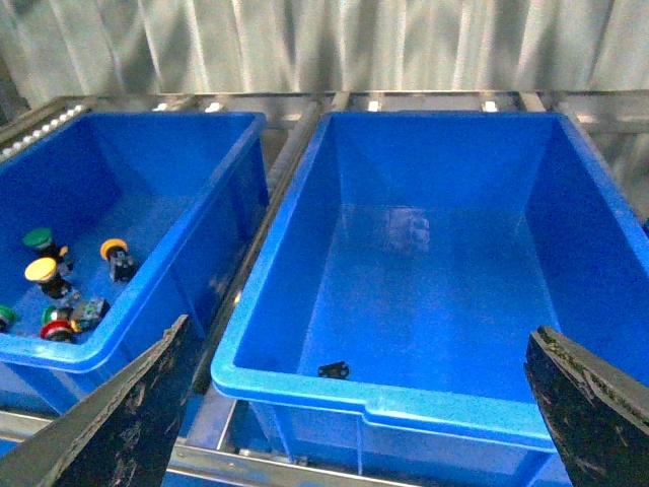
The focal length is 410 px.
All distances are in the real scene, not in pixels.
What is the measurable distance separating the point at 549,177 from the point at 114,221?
2.448ft

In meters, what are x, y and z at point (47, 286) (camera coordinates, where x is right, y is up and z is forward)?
(-0.388, -0.053, 0.559)

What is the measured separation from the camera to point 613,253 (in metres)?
0.396

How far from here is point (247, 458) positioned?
38.5 centimetres

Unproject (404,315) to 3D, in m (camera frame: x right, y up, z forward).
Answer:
(0.106, -0.089, 0.540)

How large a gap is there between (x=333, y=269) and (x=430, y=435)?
1.134 ft

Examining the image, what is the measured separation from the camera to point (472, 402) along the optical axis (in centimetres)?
25.7

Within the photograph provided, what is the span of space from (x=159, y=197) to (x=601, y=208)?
0.748 m

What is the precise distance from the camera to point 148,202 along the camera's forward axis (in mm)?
810

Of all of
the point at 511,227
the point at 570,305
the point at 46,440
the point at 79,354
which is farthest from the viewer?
the point at 511,227

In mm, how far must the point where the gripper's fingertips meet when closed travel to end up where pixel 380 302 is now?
466

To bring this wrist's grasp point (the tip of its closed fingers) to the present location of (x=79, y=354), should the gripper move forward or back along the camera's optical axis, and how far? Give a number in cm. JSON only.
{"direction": "forward", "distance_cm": 22.0}

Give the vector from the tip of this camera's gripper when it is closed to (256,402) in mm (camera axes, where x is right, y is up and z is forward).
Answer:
(-61, -96, 211)

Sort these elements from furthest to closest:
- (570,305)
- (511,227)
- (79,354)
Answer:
1. (511,227)
2. (570,305)
3. (79,354)

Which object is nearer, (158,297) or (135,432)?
(135,432)

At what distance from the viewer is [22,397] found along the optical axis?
0.410 meters

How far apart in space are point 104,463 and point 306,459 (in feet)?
1.163

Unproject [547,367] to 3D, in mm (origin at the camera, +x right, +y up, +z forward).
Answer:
(49, -27, 89)

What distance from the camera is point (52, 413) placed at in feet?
1.391

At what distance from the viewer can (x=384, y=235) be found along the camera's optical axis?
0.674 m

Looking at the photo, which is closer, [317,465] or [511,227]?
[317,465]

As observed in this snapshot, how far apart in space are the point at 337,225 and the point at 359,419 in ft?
1.439

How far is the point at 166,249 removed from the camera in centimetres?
41.2

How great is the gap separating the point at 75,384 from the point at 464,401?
31.9 cm

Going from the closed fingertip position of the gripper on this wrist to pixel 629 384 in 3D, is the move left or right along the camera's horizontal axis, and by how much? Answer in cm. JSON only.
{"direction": "right", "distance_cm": 4.9}

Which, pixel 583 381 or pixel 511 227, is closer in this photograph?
pixel 583 381

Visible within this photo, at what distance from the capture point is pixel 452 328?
518mm
